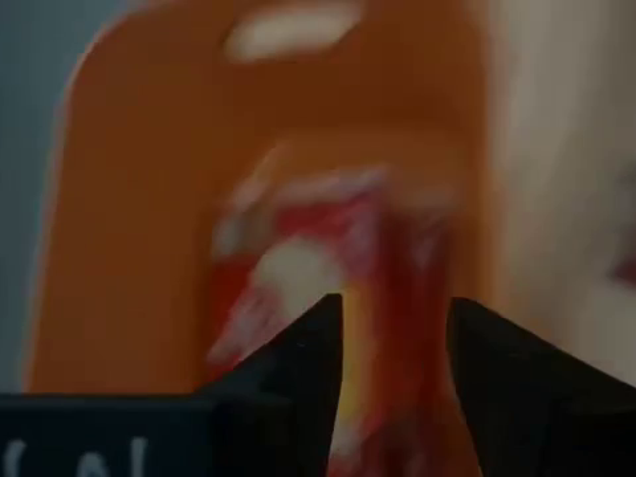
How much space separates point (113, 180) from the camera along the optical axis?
21.3 cm

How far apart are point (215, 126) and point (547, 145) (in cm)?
17.8

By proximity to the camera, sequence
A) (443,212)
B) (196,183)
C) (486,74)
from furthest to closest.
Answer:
(196,183), (443,212), (486,74)

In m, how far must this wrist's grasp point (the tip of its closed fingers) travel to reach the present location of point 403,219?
0.12

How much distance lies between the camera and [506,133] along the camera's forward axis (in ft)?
0.73

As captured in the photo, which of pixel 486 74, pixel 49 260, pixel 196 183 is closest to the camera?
pixel 486 74

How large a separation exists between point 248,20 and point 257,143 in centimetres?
8.6

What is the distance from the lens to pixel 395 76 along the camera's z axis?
0.20 m

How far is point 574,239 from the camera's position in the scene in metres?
0.20

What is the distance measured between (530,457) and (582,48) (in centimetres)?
22.7

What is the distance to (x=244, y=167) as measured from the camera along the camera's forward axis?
26.7cm

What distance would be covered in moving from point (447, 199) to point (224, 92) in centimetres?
12.7

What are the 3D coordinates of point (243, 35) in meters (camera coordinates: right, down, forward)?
(-0.032, -0.089, 0.193)

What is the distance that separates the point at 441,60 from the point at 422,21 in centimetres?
2.0

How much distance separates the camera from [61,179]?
19.2 centimetres

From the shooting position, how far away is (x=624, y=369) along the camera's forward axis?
0.18m

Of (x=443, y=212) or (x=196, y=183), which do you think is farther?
(x=196, y=183)

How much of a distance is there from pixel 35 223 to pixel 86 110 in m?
0.21

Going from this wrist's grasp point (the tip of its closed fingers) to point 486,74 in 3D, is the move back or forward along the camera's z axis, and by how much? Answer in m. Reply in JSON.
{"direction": "forward", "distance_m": 0.040}

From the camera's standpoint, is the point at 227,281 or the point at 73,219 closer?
the point at 73,219

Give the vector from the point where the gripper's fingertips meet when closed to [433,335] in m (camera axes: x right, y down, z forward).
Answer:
(0.035, 0.028, 0.099)

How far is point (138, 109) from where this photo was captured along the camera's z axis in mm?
212

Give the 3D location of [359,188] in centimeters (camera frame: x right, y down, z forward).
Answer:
(2.3, -2.6, 22.8)

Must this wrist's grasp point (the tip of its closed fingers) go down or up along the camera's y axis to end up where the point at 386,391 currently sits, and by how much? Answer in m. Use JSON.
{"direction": "down", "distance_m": 0.053}

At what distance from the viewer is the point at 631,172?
0.635 ft

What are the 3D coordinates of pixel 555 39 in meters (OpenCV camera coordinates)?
(0.128, -0.108, 0.218)

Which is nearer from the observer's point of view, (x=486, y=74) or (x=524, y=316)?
(x=486, y=74)
